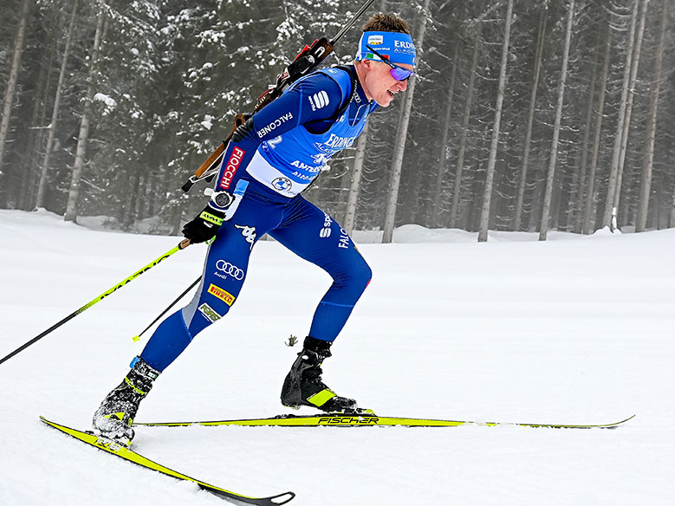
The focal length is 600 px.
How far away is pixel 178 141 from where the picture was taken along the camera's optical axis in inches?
791

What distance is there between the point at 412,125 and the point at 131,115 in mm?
12789

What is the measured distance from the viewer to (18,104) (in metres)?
27.7

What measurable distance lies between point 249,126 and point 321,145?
0.41 meters

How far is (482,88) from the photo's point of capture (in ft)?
90.7

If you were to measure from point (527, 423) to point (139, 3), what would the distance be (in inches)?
854

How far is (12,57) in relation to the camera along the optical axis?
25.2 meters

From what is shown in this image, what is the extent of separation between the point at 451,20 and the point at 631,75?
7.32 meters

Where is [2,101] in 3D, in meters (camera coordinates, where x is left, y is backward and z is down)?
(14.22, -25.66, -6.42)

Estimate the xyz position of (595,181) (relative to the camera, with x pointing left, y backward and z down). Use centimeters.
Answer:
(-1481, -3384, -410)

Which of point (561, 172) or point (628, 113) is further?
point (561, 172)

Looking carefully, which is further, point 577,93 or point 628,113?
point 577,93

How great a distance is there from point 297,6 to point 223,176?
53.1 feet

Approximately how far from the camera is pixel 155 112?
885 inches

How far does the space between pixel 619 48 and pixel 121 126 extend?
19.5 meters

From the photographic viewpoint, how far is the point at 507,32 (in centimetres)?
2084

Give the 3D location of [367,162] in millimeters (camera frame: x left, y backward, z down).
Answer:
(-1479, -28894, -4396)

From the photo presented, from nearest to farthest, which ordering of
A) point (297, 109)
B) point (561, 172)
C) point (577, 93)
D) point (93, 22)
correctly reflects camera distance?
point (297, 109)
point (93, 22)
point (577, 93)
point (561, 172)

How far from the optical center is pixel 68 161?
119 feet

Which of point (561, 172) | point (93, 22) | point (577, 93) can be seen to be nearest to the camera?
point (93, 22)

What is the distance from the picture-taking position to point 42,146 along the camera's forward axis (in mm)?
33405

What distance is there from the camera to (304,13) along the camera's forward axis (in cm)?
1811

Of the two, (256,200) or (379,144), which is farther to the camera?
(379,144)
